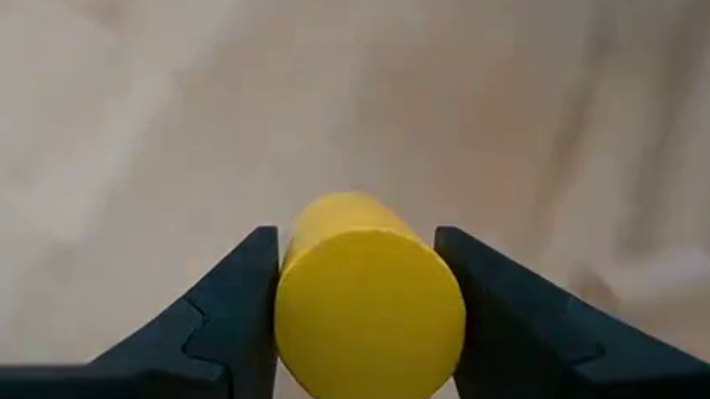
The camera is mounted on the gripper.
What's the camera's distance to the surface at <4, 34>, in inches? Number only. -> 9.8
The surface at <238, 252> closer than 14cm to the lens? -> yes
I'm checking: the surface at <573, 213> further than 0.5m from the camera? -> no
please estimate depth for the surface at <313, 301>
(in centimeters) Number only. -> 8.1
